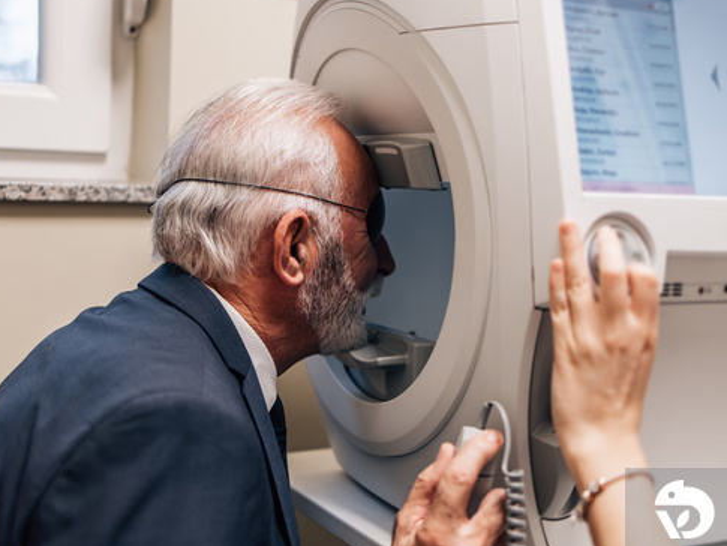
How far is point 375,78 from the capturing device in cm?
100

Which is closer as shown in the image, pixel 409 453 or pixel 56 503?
pixel 56 503

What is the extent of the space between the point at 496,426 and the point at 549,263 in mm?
187

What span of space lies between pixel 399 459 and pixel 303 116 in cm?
43

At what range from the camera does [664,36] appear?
2.64ft

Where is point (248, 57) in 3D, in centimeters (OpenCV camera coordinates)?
(-19, -35, 141)

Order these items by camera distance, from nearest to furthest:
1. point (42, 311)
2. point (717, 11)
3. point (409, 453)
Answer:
point (717, 11), point (409, 453), point (42, 311)

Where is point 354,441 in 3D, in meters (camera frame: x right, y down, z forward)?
(-0.01, 0.22, 1.11)

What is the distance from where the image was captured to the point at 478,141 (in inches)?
31.7

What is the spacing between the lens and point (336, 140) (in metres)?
1.01

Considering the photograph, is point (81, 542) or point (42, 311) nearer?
point (81, 542)

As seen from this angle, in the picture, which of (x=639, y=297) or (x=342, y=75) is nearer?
(x=639, y=297)

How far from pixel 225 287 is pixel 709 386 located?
542 mm

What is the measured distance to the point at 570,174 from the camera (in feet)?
2.39

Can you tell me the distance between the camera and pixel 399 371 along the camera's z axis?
3.57 feet

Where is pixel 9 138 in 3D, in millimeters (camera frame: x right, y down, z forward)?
(-575, -218, 1402)

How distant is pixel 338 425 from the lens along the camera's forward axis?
45.6 inches

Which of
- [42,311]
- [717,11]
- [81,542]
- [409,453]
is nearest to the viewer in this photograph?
[81,542]

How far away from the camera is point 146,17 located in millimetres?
1460

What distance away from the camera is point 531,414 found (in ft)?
2.69

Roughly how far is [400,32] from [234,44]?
1.88 feet

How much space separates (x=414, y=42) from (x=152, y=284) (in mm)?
387

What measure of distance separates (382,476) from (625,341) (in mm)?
432
